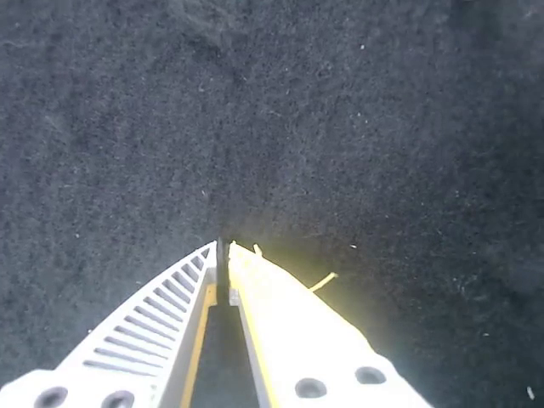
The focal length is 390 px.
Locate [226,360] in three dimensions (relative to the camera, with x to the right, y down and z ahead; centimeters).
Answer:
(-1.1, 5.1, 12.2)

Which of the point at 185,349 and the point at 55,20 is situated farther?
the point at 55,20

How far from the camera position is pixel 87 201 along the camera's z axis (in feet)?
0.423

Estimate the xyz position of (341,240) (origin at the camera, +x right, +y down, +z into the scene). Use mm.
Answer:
(25, 13, 121)

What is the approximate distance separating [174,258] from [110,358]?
0.162ft

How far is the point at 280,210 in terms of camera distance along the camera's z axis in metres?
0.123

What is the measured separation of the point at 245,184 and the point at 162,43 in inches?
2.12

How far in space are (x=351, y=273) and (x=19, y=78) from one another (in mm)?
128

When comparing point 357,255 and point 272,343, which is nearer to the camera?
point 272,343

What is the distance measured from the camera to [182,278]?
0.107m

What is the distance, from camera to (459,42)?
0.120 m

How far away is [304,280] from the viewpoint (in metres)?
0.122

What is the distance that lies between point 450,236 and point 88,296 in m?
0.117

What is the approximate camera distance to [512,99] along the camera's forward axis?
11.8 centimetres

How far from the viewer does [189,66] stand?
0.416 feet

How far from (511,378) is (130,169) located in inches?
5.29

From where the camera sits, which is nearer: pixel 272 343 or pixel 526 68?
pixel 272 343

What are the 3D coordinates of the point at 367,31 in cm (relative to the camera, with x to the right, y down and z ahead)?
(3.3, -5.2, 12.2)

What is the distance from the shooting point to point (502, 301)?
11.6 centimetres

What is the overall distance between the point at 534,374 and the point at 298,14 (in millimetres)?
131

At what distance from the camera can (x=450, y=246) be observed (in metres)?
0.118
